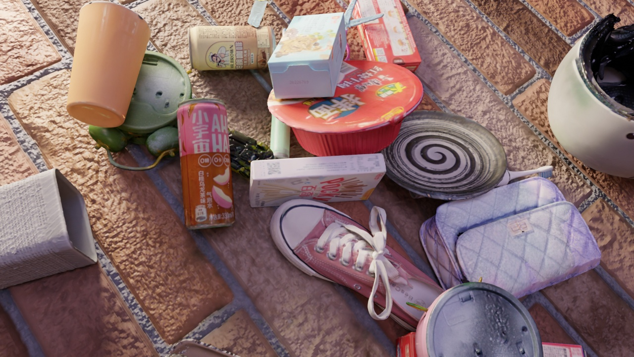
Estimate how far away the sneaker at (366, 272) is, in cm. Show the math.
Edges: (285, 202), (433, 300)
Physical size parallel to the image plane ≈ 20.4 cm
Size in the image = √((433 - 285)² + (300 - 202)²) = 178 px
Focal length ≈ 450 px
Distance from the camera = focal length · physical size / size in the image = 450 · 20.4 / 178 = 51.6 cm
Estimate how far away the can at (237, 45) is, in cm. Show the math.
Edges: (189, 47), (275, 45)
Physical size parallel to the image plane ≈ 12.0 cm
Size in the image = √((275 - 189)² + (47 - 45)²) = 86 px
Distance from the camera = focal length · physical size / size in the image = 450 · 12.0 / 86 = 62.8 cm
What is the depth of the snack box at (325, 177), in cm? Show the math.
Edges: (249, 184), (383, 175)
Physical size parallel to the image plane ≈ 16.3 cm
Size in the image = √((383 - 249)² + (184 - 175)²) = 134 px
Distance from the camera = focal length · physical size / size in the image = 450 · 16.3 / 134 = 54.7 cm
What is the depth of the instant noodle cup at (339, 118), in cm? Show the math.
Edges: (294, 134), (421, 83)
Physical size parallel to the image plane ≈ 17.5 cm
Size in the image = √((421 - 294)² + (134 - 83)²) = 137 px
Distance from the camera = focal length · physical size / size in the image = 450 · 17.5 / 137 = 57.5 cm
